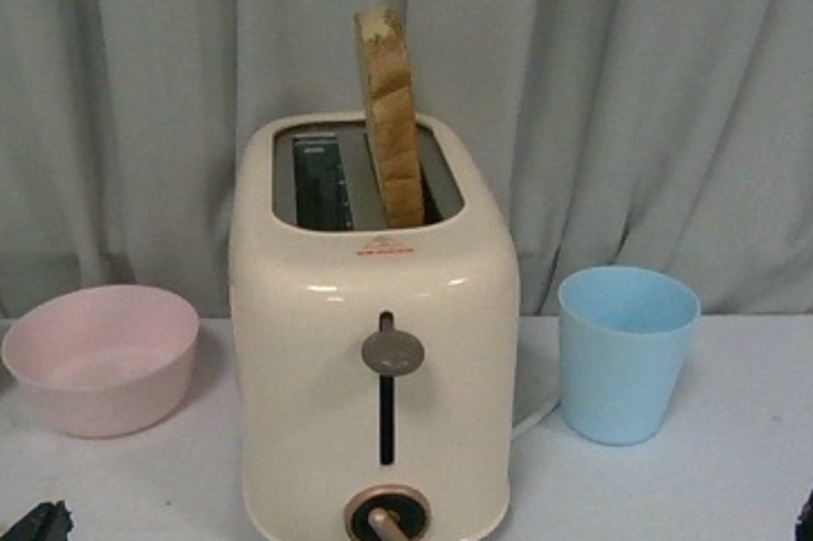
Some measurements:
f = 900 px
**If the image is cropped to the columns between its right edge and the light blue cup's center, is the toaster's center inside the crop?
[a] yes [b] no**
b

**Which side of the light blue cup is the midpoint between the light blue cup and the toaster, right or left?
[a] left [b] right**
a

